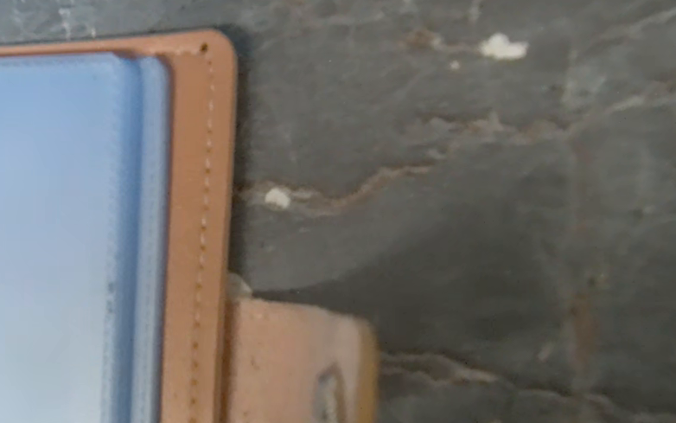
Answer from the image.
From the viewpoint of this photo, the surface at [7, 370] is 0.091 meters away.
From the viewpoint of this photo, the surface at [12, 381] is 0.091 meters away.
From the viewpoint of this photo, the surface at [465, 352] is 0.095 meters away.
